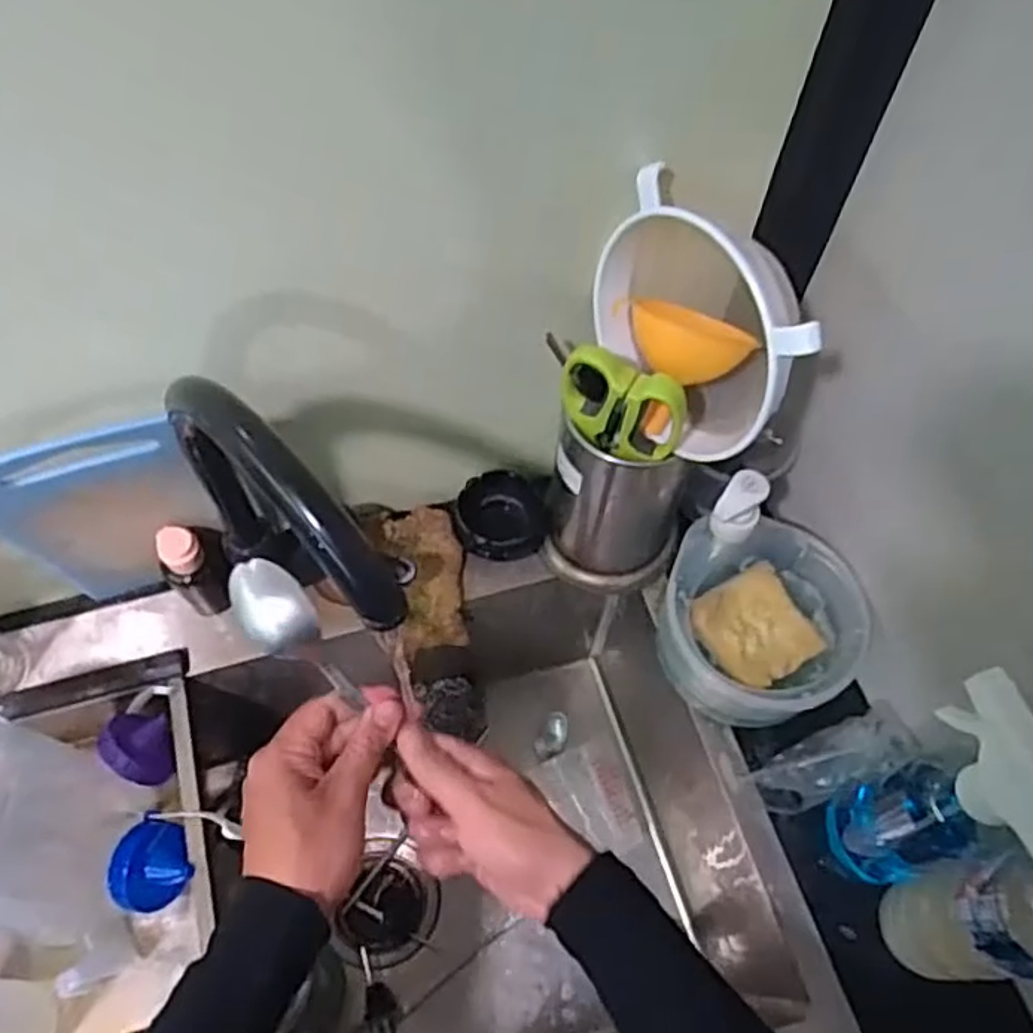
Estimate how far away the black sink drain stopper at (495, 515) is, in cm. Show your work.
Edge pixels: (453, 513), (548, 513)
Real size ≈ 7.8 cm
Size in pixels = 548 − 453 = 95 px
Focal length ≈ 830 px
Distance from the camera = focal length × real size ÷ size in pixels = 830 × 7.8 ÷ 95 = 68.1 cm
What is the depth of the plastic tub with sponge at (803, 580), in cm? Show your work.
Edge pixels: (654, 623), (872, 623)
Real size ≈ 16.1 cm
Size in pixels = 872 − 654 = 218 px
Distance from the camera = focal length × real size ÷ size in pixels = 830 × 16.1 ÷ 218 = 61.3 cm
